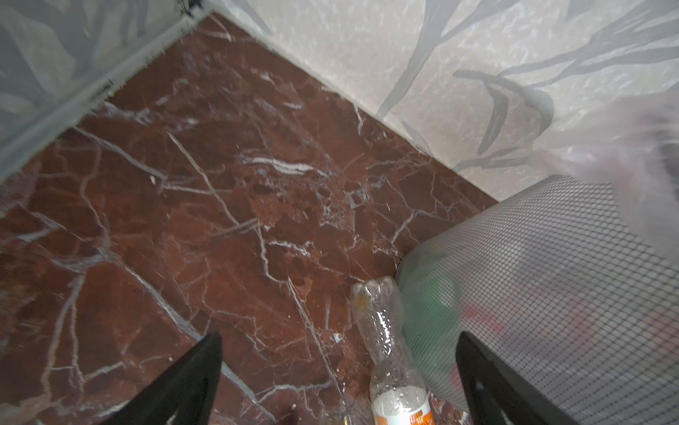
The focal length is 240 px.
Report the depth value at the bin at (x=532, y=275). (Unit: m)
0.180
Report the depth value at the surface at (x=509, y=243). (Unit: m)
0.204
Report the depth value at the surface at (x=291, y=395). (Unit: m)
0.257
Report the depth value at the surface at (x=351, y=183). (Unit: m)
0.385
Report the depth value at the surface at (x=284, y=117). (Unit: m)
0.379
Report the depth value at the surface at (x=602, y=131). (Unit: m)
0.138
